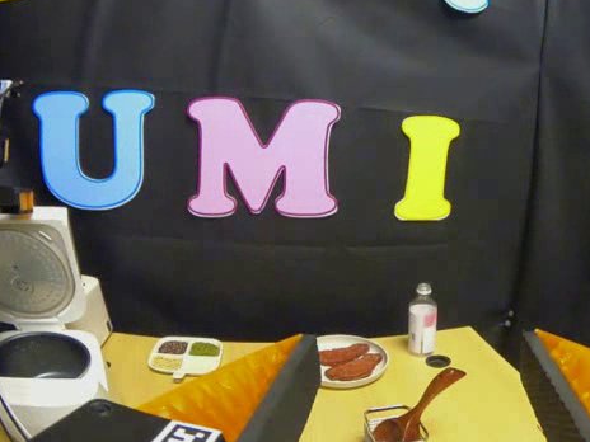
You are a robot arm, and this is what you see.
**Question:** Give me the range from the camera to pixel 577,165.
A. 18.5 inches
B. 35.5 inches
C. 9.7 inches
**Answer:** B.

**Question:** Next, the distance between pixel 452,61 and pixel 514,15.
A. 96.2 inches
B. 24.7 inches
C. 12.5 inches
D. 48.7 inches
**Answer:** C.

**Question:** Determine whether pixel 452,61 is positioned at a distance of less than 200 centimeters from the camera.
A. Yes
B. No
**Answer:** A.

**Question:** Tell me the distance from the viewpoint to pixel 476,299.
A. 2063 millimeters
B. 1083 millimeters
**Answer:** B.

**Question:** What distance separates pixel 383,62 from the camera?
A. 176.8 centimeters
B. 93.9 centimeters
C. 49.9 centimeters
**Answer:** B.

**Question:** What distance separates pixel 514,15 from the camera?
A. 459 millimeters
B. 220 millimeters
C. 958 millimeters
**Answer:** C.

